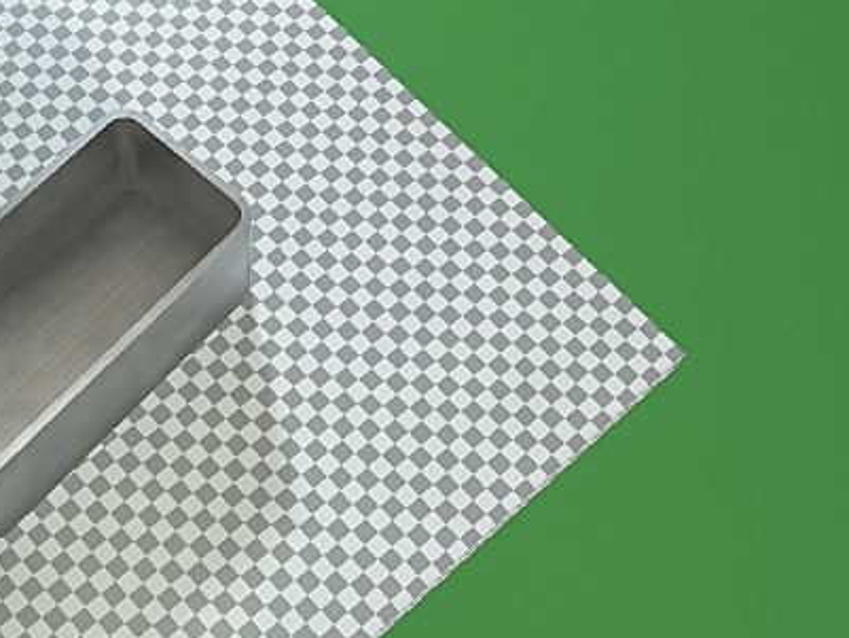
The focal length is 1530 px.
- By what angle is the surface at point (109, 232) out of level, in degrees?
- 0 degrees.
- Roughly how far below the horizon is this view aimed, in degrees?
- 66 degrees.
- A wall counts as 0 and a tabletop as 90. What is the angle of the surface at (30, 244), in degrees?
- 0 degrees.
